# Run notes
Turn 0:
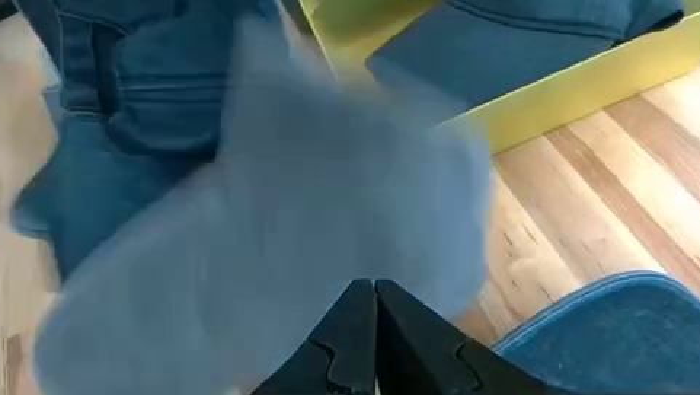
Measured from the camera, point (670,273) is 27 centimeters away.
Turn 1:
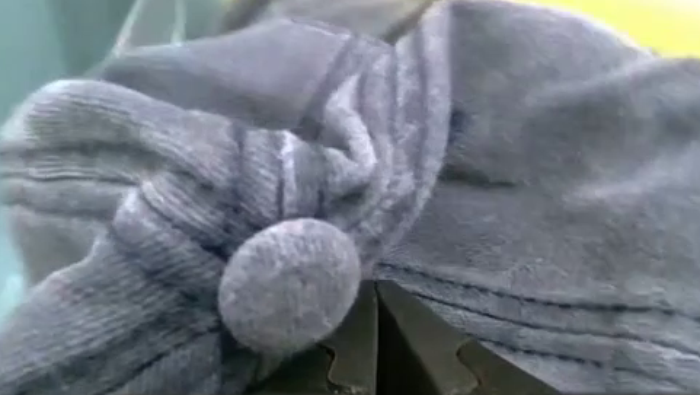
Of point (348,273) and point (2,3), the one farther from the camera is point (2,3).
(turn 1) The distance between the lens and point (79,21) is 28 centimeters.
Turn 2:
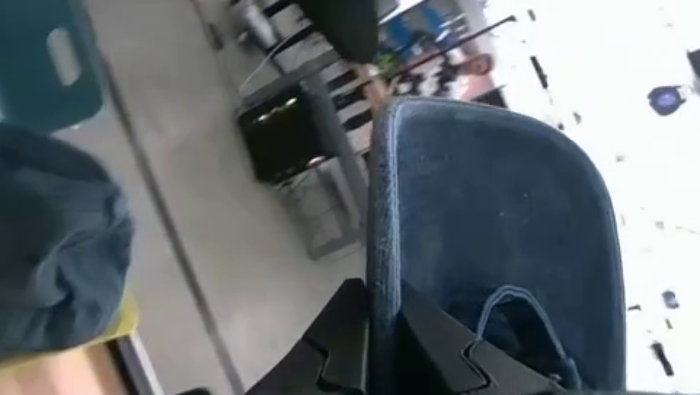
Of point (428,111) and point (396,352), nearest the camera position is point (396,352).
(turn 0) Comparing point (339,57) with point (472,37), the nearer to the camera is point (472,37).
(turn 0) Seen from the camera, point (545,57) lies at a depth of 29 centimeters.
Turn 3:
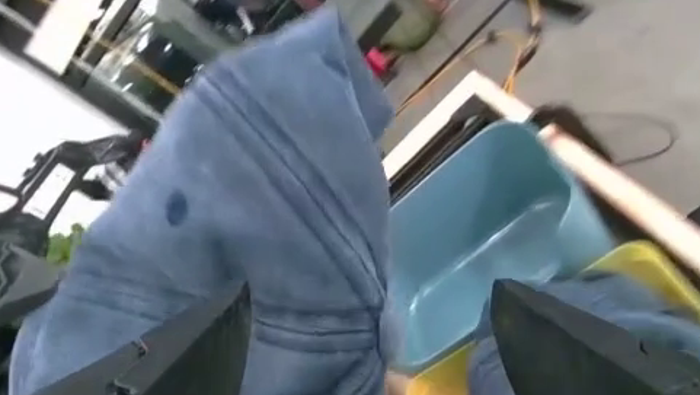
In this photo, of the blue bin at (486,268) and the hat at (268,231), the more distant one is the blue bin.
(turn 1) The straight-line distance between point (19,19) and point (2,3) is 1 centimeter.
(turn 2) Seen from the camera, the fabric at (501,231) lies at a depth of 15 centimeters.
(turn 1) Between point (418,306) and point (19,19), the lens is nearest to point (418,306).
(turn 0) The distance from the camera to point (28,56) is 58 centimeters.
